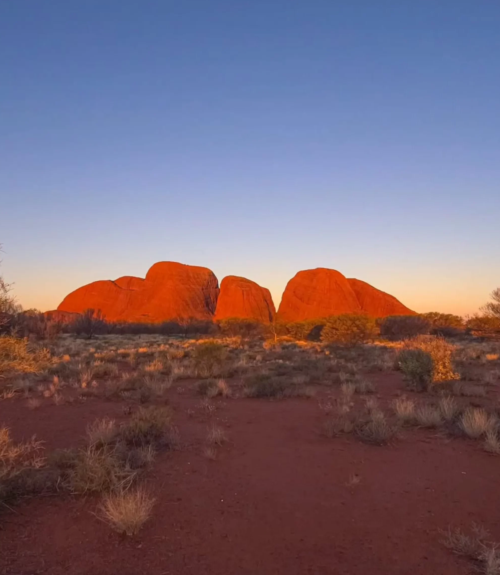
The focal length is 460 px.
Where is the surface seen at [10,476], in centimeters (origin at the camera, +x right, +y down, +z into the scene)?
(-291, 229, 558)

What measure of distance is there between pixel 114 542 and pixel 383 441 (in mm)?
5142

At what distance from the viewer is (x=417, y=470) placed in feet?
22.9

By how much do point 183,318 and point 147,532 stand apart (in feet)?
229

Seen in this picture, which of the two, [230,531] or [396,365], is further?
[396,365]

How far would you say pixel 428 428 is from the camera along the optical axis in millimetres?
9425

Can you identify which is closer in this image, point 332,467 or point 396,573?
point 396,573

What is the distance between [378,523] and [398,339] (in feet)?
121

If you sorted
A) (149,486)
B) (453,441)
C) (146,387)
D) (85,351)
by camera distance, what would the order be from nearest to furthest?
(149,486), (453,441), (146,387), (85,351)

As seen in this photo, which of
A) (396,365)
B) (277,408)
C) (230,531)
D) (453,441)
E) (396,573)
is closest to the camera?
(396,573)

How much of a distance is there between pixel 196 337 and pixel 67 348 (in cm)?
2329

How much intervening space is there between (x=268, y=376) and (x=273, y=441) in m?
6.66

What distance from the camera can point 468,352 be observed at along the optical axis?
80.8 feet

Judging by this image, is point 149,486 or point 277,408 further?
point 277,408

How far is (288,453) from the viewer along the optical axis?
783 centimetres

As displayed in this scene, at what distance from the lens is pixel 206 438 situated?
850cm

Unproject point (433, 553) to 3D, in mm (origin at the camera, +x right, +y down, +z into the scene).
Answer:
(1787, 2603, 4600)

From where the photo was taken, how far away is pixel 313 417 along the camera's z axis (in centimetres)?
1050

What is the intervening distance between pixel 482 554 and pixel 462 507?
135 centimetres

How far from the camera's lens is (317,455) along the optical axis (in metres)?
7.69

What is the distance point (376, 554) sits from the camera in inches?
182

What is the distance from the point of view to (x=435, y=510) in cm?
560

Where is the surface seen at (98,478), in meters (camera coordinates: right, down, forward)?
(-1.87, 2.36, 5.70)
